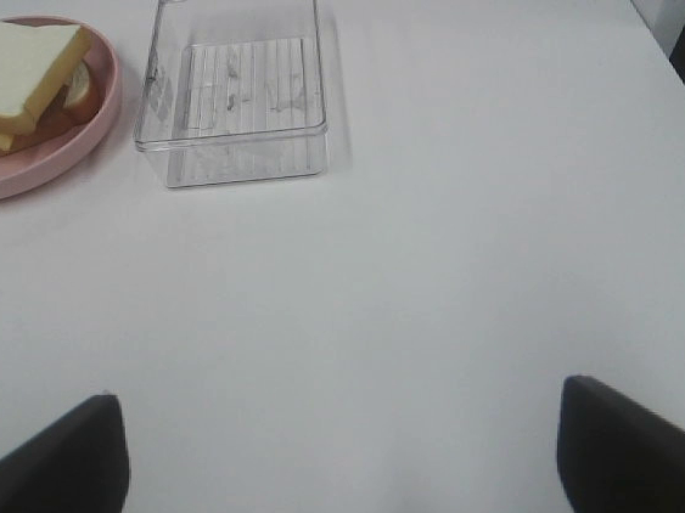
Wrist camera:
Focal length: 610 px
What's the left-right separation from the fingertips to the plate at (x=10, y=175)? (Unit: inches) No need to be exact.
left by 9
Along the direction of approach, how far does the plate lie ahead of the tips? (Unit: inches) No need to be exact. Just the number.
13
